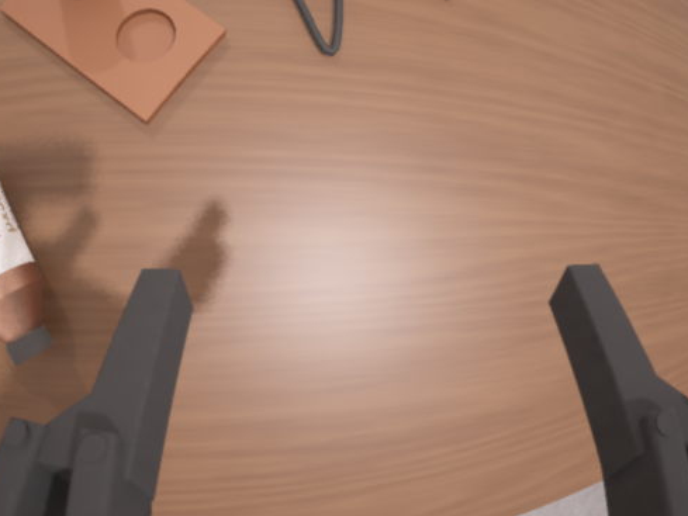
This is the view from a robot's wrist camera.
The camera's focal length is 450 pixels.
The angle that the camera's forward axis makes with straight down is 17 degrees.
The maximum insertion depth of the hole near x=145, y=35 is 0.8 cm.
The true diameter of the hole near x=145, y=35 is 4.2 cm.
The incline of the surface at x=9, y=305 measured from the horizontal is 42 degrees.
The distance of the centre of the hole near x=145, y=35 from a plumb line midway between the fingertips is 16.6 cm.
